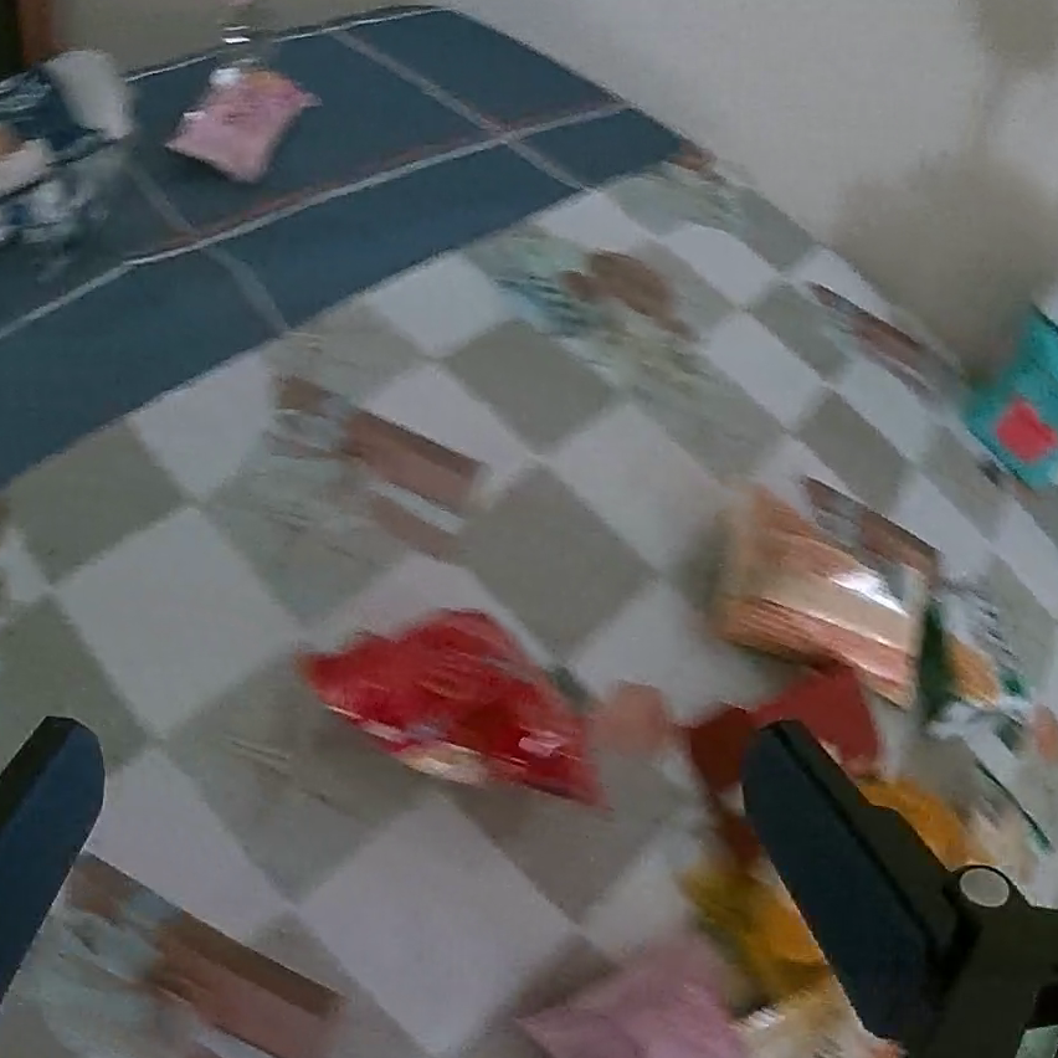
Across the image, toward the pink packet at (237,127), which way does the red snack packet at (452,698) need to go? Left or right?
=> left
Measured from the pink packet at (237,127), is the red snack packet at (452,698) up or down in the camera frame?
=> down
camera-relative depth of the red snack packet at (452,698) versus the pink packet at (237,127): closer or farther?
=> closer
